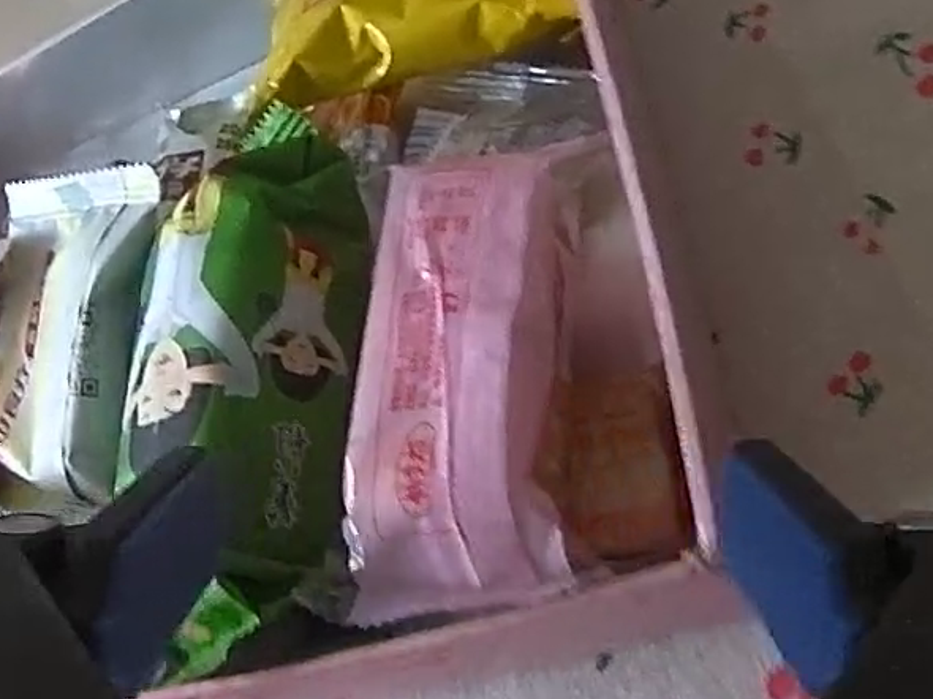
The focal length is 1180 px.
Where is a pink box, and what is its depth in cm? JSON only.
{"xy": [52, 109], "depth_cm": 34.8}
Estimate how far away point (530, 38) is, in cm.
26.2
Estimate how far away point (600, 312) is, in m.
0.236
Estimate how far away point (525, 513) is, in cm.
18.6
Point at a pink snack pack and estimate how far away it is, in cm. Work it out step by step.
Pixel: (465, 323)
Edge pixels: (454, 611), (480, 158)
Size in the image = sqrt((480 - 454)^2 + (611 - 158)^2) = 454 px
Real size ≈ 8.4 cm
Distance = focal length * real size / size in the image = 1180 * 8.4 / 454 = 21.8 cm
